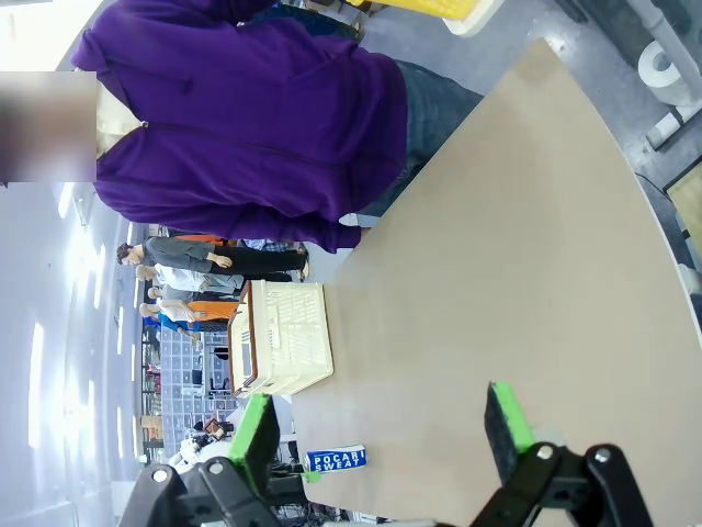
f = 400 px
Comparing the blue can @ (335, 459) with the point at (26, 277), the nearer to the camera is the blue can @ (335, 459).
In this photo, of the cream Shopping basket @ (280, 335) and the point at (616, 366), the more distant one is the cream Shopping basket @ (280, 335).
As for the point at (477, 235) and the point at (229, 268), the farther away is the point at (229, 268).
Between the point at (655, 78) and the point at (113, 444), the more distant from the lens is the point at (113, 444).
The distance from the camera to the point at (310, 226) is 0.819m.
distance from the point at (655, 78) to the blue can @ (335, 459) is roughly 1.313m
